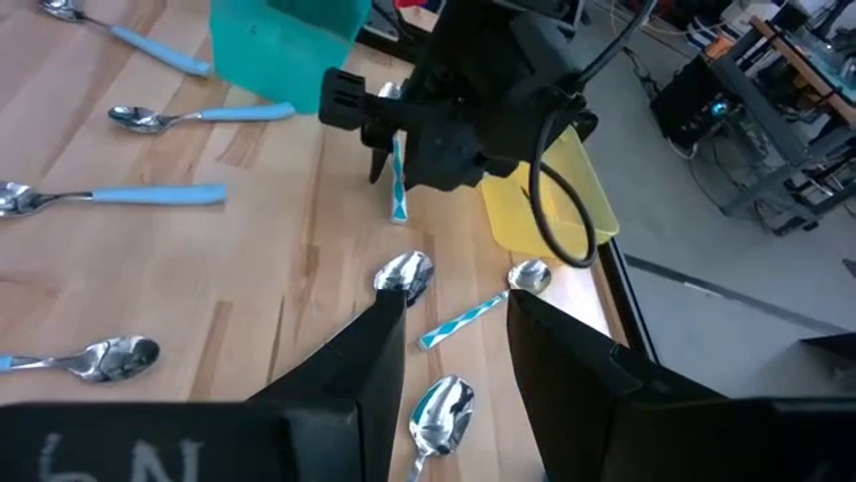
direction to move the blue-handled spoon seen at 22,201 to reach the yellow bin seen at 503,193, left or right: right
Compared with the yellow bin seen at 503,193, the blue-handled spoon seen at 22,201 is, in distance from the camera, closer.
